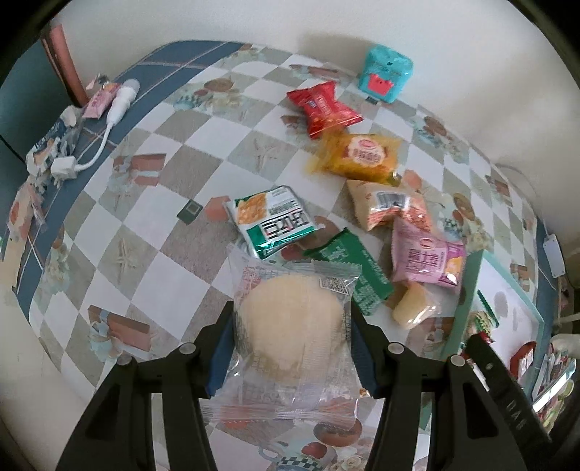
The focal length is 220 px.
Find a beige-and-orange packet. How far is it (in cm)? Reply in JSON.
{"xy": [389, 207], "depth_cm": 19.4}
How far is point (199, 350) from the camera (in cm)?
7.4
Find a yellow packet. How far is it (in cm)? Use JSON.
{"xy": [359, 155], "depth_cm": 20.8}
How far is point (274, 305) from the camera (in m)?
0.099
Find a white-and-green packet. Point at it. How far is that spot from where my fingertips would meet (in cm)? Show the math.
Where the fingertips would meet: pixel (288, 307), depth ≈ 13.1 cm
White-and-green packet: pixel (270, 221), depth ≈ 18.8 cm
Ahead = object depth − fingertip depth = 18.8 − 13.1 = 5.7 cm
Right of the fingertips ≈ -1.6 cm
Down from the fingertips ≈ -5.8 cm
Straight-line distance = √(ahead² + right² + down²) = √(5.7² + (-1.6)² + (-5.8)²) = 8.3 cm
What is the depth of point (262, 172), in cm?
23.5
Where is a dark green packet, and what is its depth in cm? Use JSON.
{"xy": [369, 279], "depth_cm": 18.5}
